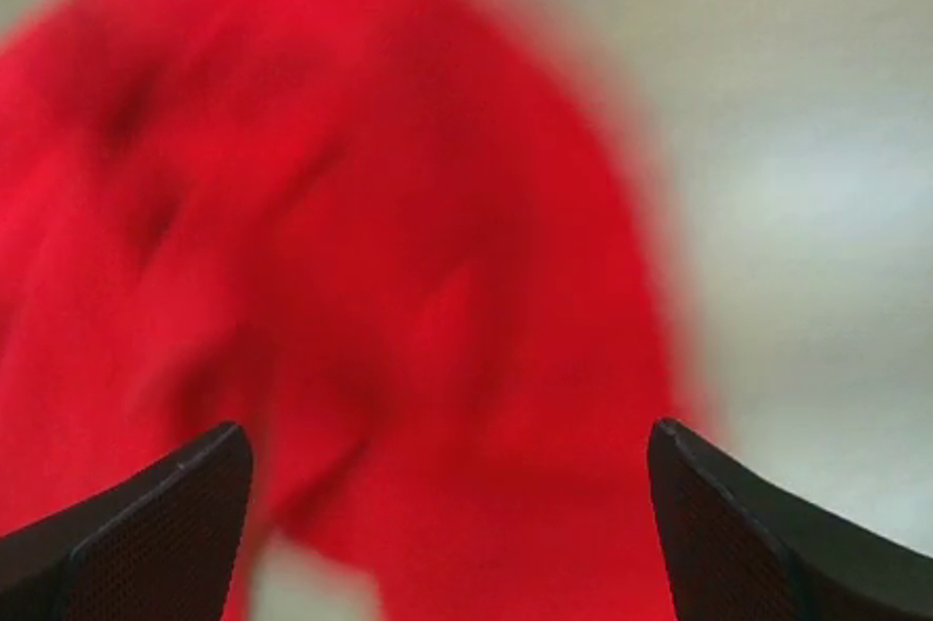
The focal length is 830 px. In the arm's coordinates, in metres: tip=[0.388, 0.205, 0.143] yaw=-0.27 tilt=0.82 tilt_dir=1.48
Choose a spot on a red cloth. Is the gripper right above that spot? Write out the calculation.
Red cloth: pixel (268, 184)
Going straight down, the gripper lands at: (531, 364)
Offset right in the image ≈ -0.090 m
Offset up in the image ≈ 0.061 m
Image right, in the arm's axes = (cos(yaw), sin(yaw)) = (cos(-0.27), sin(-0.27)) = (0.964, -0.267)
Image up, in the arm's axes = (-sin(yaw), cos(yaw)) = (0.267, 0.964)
Move = offset right × image right + offset up × image up = -0.090 × (0.964, -0.267) + 0.061 × (0.267, 0.964) = (-0.070, 0.083) m
Target = tip + move = (0.388, 0.205) + (-0.070, 0.083) = (0.318, 0.288) m
Length of the move = √((-0.070)² + 0.083²) = 0.109 m
Lined up (within 0.02 m)? 0.109 ≥ 0.02, so no
